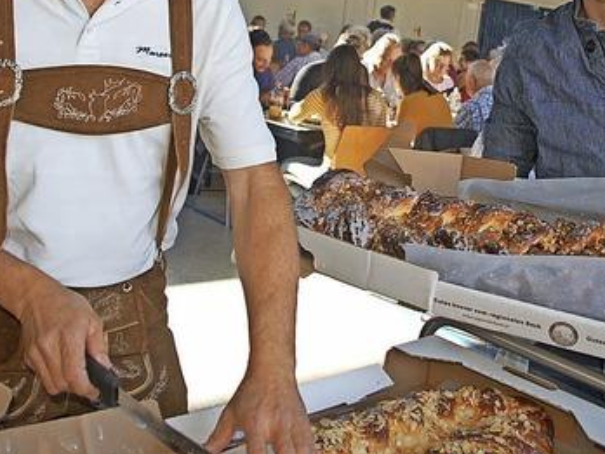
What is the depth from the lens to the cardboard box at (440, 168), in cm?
157.6
